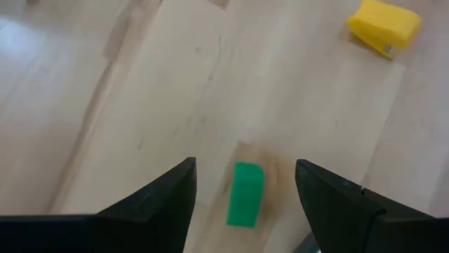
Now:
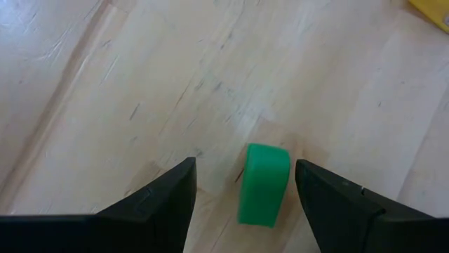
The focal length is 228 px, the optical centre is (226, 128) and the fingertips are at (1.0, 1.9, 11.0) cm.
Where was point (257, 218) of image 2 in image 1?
[241, 220]
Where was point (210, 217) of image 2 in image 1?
[205, 222]
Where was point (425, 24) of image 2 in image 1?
[370, 53]
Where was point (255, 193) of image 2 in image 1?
[239, 200]
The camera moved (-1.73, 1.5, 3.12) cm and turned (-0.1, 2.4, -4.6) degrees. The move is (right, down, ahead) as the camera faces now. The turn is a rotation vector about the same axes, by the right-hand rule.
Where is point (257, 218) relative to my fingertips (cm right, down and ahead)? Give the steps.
In image 1: (241, 220)
Lens distortion: small
Corrected for the turn = (241, 220) rotated by (0.1, -2.4, 4.6) degrees = (224, 220)
Disparity in x = 224 - 257 = -33 px
Pixels from centre = 224 - 226 = -2 px
Depth = (focal length × move right - pixels from centre × move ahead) / disparity = (228 × (-1.73) - (-2) × 3.12) / (-33) = (-394.44 - (-6.24)) / (-33) = -388.2 / (-33) = 11.8 cm
Right of the camera = (x - centre x) × depth / focal length = (257 - 226) × 11.8 / 228 = 1.6 cm
Down from the camera = (y - centre y) × depth / focal length = (218 - 128) × 11.8 / 228 = 4.7 cm
Offset = (right, down, depth) - fingertips = (1.6, 4.7, 11.8) - (1.0, 1.9, 11.0) = (0.6, 2.8, 0.8) cm
Would closing now pinch that exact spot? no
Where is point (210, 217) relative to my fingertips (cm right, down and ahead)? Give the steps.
In image 1: (205, 222)
Lens distortion: small
Corrected for the turn = (205, 222) rotated by (0.1, -2.4, 4.6) degrees = (188, 220)
Disparity in x = 188 - 210 = -22 px
Pixels from centre = 188 - 226 = -38 px
Depth = (focal length × move right - pixels from centre × move ahead) / disparity = (228 × (-1.73) - (-38) × 3.12) / (-22) = (-394.44 - (-118.56)) / (-22) = -275.88 / (-22) = 12.5 cm
Right of the camera = (x - centre x) × depth / focal length = (210 - 226) × 12.5 / 228 = -0.9 cm
Down from the camera = (y - centre y) × depth / focal length = (217 - 128) × 12.5 / 228 = 4.9 cm
Offset = (right, down, depth) - fingertips = (-0.9, 4.9, 12.5) - (1.0, 1.9, 11.0) = (-1.9, 3.0, 1.5) cm
Would closing now pinch that exact spot? no
